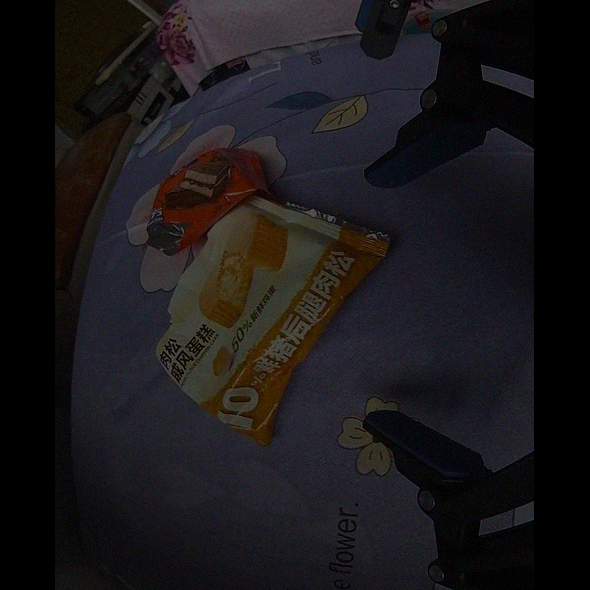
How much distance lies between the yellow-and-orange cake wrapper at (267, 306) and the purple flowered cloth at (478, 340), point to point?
Just about 10.7 cm.

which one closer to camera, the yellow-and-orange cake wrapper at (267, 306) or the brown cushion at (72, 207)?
Closer: the yellow-and-orange cake wrapper

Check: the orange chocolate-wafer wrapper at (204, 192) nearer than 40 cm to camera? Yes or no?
Yes.

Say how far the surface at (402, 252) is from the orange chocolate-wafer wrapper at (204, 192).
Estimated: 12.0 cm.

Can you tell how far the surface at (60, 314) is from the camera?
Roughly 58.5 cm from the viewpoint.

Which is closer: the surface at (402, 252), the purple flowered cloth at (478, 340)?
Going with the purple flowered cloth at (478, 340).

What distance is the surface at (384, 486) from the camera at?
Somewhere near 11.7 cm.

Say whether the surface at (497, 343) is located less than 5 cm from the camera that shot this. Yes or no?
No.

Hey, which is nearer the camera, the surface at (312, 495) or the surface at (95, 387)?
The surface at (312, 495).

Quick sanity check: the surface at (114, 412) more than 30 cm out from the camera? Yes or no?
No.

